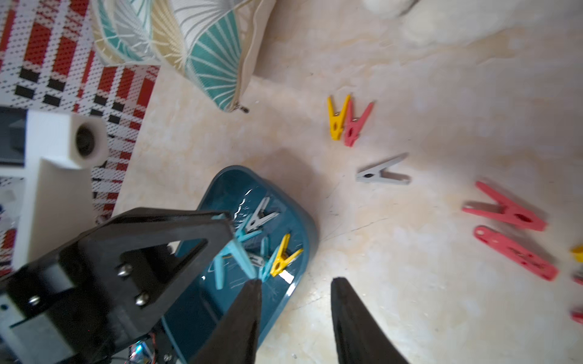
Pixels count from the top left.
(1) What is the depth value of the grey clothespin at column 378, row 173?
Solution: About 23.5 centimeters
(2) The grey clothespin at column 378, row 173 right of the gripper? Answer yes or no.
Solution: Yes
